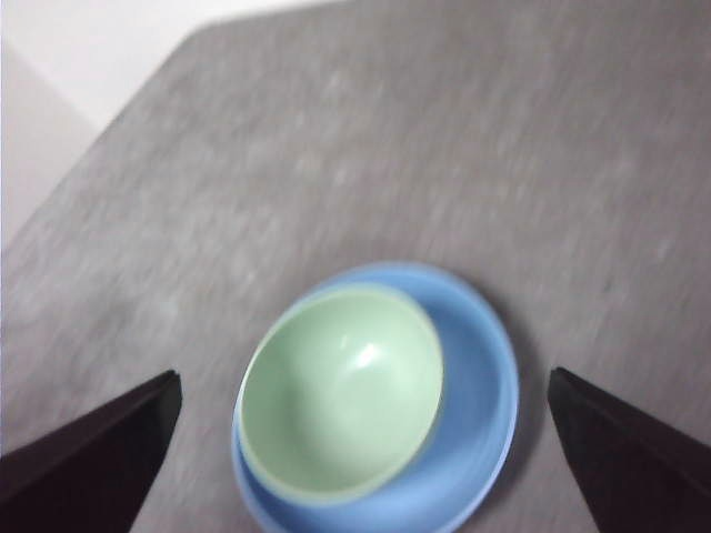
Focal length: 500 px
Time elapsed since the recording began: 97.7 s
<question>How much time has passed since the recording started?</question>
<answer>97.7 seconds</answer>
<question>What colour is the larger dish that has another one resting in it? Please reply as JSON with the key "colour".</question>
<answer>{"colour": "blue"}</answer>
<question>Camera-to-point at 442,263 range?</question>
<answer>39.3 cm.</answer>
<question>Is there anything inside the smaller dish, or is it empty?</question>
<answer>The smaller dish is empty.</answer>
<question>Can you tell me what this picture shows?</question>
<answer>A pale green bowl sits inside a larger blue dish on a grey-brown surface, with two dark gripper fingers reaching in from the lower corners.</answer>
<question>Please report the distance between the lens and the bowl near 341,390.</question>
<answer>35.6 cm.</answer>
